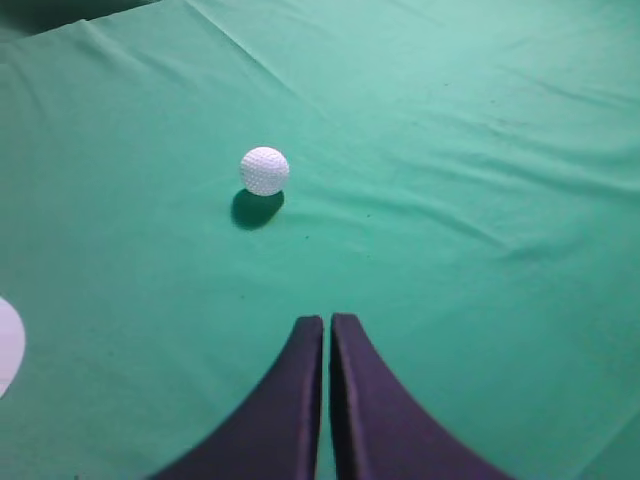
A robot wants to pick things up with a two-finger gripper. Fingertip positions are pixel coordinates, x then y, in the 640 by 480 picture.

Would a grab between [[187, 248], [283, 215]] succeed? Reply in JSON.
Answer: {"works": false, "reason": "misses"}

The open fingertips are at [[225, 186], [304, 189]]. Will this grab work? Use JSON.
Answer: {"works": true}

